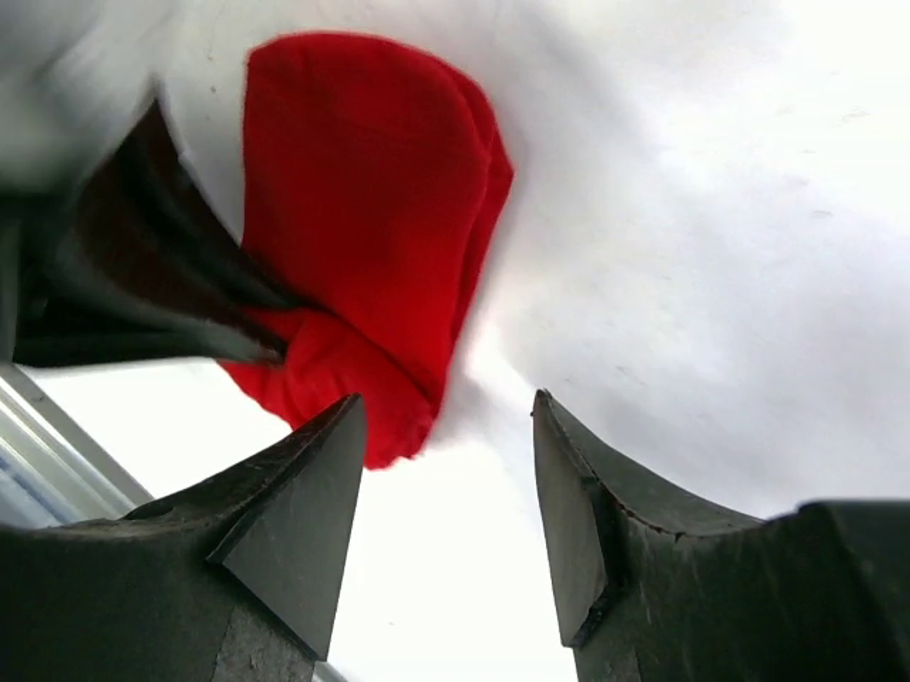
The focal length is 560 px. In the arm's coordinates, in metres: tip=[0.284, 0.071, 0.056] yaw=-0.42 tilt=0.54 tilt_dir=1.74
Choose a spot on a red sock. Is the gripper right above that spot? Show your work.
Red sock: pixel (380, 171)
Spot straight below the gripper: (495, 337)
Error right in the image ~ -0.031 m
Error up in the image ~ 0.055 m
Image right, in the arm's axes = (cos(yaw), sin(yaw)) = (cos(-0.42), sin(-0.42)) = (0.913, -0.408)
Image up, in the arm's axes = (-sin(yaw), cos(yaw)) = (0.408, 0.913)
Move = error right * image right + error up * image up = -0.031 * (0.913, -0.408) + 0.055 * (0.408, 0.913) = (-0.006, 0.063) m
Target = tip + move = (0.284, 0.071) + (-0.006, 0.063) = (0.278, 0.134) m
Distance to move = sqrt((-0.006)**2 + 0.063**2) = 0.063 m
Lined up (within 0.02 m)? 0.063 >= 0.02, so no
